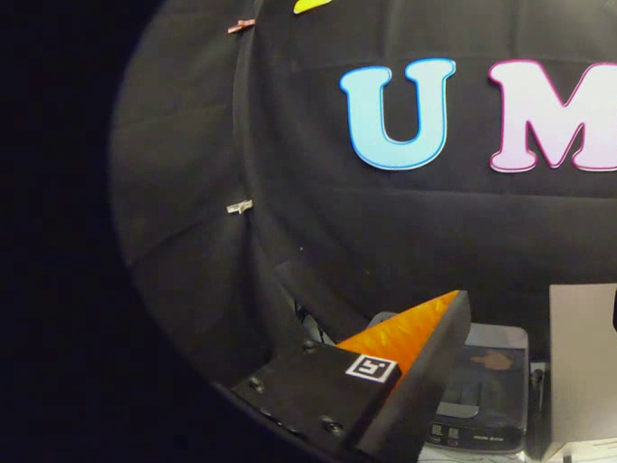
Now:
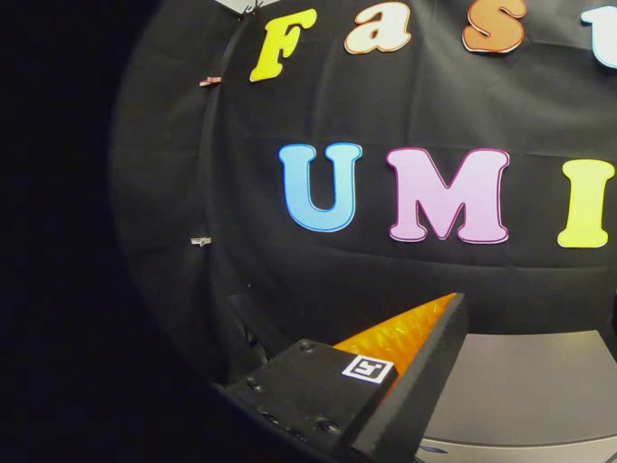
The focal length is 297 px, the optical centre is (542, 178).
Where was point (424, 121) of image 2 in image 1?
[534, 32]
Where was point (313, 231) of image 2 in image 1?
[389, 170]
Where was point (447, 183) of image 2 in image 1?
[564, 100]
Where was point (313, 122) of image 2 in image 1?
[386, 41]
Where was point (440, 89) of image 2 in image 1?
[551, 0]
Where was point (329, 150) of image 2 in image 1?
[410, 69]
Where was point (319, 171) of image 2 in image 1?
[396, 96]
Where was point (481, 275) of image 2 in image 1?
[595, 209]
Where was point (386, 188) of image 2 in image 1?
[487, 108]
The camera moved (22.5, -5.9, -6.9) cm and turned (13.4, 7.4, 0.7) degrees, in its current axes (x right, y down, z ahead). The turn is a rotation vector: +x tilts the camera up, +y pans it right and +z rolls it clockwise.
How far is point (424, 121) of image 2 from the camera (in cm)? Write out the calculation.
Match in image 1: (534, 32)
Lens distortion: too large to triangulate
Depth by eye: about 78.8 cm
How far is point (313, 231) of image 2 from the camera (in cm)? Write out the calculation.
Match in image 1: (389, 170)
Lens distortion: too large to triangulate
Depth by eye: about 72.5 cm
